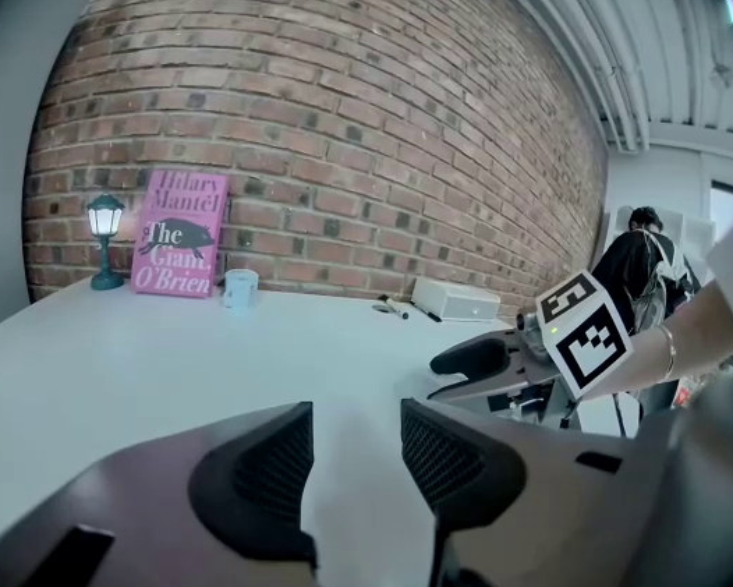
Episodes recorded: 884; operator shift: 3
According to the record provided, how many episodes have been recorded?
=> 884 episodes
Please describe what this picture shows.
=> A wide-angle view from a gripper shows a white table against a brick wall, holding a lantern-style lamp, a pink book, a pale cup and a white box, with a second gripper at the right and a person in the background.
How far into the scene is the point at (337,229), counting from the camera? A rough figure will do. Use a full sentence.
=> The point at (337,229) has a depth from the camera of 491 mm.
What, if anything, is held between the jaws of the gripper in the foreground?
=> Nothing; the jaws are empty.
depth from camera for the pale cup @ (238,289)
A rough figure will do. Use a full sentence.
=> Measured from the camera, the pale cup @ (238,289) is 346 mm away.
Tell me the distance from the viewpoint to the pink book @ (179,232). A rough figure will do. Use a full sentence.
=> From the viewpoint of this photo, the pink book @ (179,232) is 297 mm away.
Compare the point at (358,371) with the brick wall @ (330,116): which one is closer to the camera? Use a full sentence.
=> Of the point at (358,371) and the brick wall @ (330,116), nearest the camera position is the point at (358,371).
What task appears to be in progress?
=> Unclear; possibly manipulating items on a tabletop.
